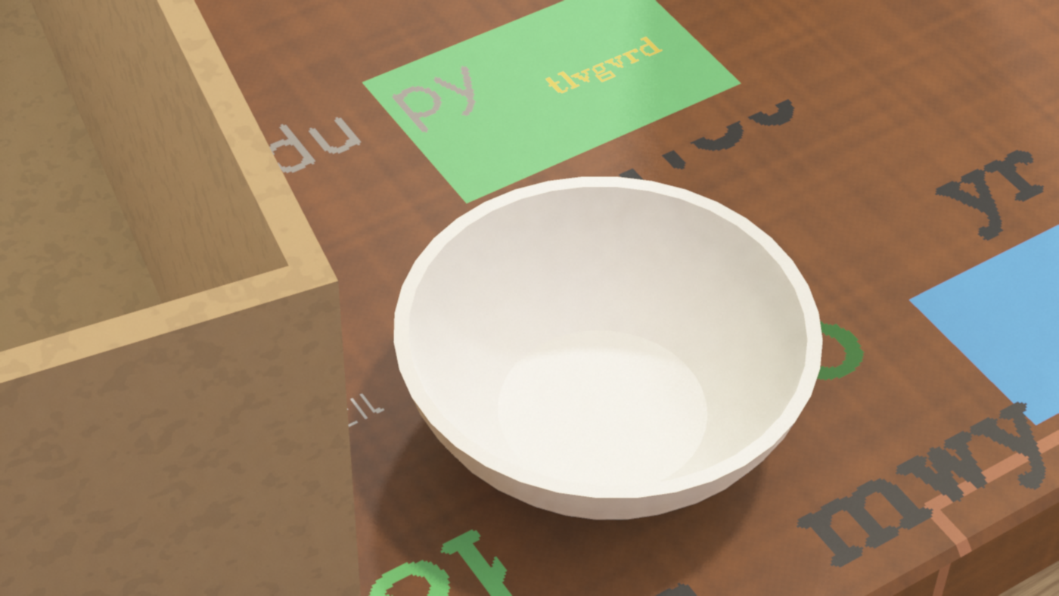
the bowl at (607, 345) depth estimate	47.5 cm
the spot at (598, 403) depth estimate	46.4 cm
the spot at (2, 309) depth estimate	48.0 cm
the spot at (19, 85) depth estimate	52.9 cm
the spot at (357, 218) depth estimate	50.5 cm
the spot at (468, 26) depth estimate	55.1 cm
